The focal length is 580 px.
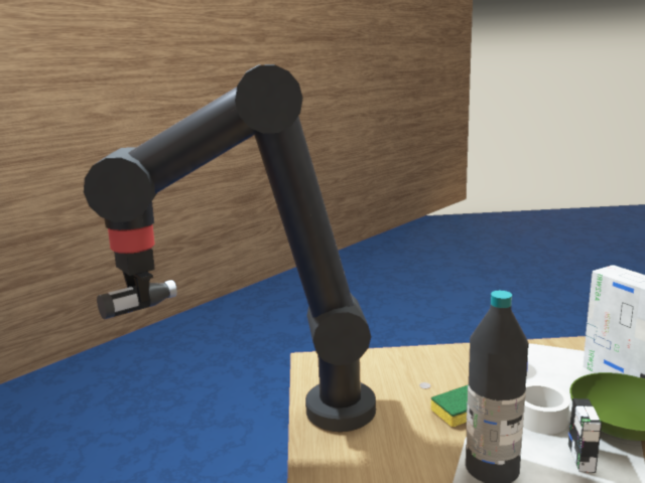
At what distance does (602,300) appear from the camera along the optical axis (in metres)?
1.183

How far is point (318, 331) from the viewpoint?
1023mm

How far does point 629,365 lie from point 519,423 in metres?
0.394

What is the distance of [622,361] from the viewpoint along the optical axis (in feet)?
3.827

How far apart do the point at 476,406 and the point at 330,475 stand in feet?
0.889

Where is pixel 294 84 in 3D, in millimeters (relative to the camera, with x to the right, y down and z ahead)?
(-43, -243, 894)

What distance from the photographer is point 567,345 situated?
135.7cm

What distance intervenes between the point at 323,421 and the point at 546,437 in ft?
1.318

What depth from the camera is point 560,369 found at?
1.252 meters

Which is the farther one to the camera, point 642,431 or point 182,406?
point 182,406

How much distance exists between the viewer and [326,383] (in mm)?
1090

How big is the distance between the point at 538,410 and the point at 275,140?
661mm

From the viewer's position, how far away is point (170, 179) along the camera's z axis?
3.108 ft

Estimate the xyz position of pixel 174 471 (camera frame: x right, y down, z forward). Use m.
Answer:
(-0.573, 0.893, 2.254)

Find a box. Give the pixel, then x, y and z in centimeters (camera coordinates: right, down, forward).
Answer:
[585, 435], at (41.8, 30.9, 92.6)

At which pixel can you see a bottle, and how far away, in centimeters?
(131, 299), 99.6 centimeters

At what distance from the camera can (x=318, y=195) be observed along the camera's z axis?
3.241 ft

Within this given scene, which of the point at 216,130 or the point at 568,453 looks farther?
the point at 568,453

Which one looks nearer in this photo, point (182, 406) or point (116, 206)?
point (116, 206)
